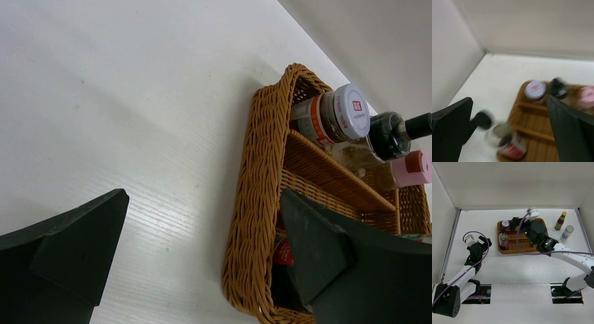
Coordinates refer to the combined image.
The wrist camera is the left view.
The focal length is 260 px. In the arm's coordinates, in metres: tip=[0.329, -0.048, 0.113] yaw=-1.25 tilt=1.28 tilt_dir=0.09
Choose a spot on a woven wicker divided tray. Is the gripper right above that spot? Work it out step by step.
Woven wicker divided tray: pixel (251, 202)
Where the gripper would land: (136, 215)
Gap right in the image: about 0.106 m
Gap up in the image: about 0.017 m
Image right, in the arm's axes = (cos(yaw), sin(yaw)) = (cos(-1.25), sin(-1.25)) = (0.315, -0.949)
Image up, in the arm's axes = (-sin(yaw), cos(yaw)) = (0.949, 0.315)
Move = gap right * image right + gap up * image up = 0.106 * (0.315, -0.949) + 0.017 * (0.949, 0.315) = (0.050, -0.095) m
Target = tip + move = (0.329, -0.048) + (0.050, -0.095) = (0.379, -0.143) m
Distance to move = sqrt(0.050^2 + (-0.095)^2) = 0.107 m
Lined up (within 0.02 m)? 0.107 >= 0.02, so no
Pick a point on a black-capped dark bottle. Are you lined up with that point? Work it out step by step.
Black-capped dark bottle: pixel (397, 131)
Where the gripper would land: (136, 215)
Gap right in the image: about 0.256 m
Gap up in the image: about 0.102 m
Image right, in the arm's axes = (cos(yaw), sin(yaw)) = (cos(-1.25), sin(-1.25)) = (0.315, -0.949)
Image up, in the arm's axes = (-sin(yaw), cos(yaw)) = (0.949, 0.315)
Move = gap right * image right + gap up * image up = 0.256 * (0.315, -0.949) + 0.102 * (0.949, 0.315) = (0.177, -0.211) m
Target = tip + move = (0.329, -0.048) + (0.177, -0.211) = (0.506, -0.259) m
Distance to move = sqrt(0.177^2 + (-0.211)^2) = 0.275 m
Lined up (within 0.02 m)? 0.275 >= 0.02, so no
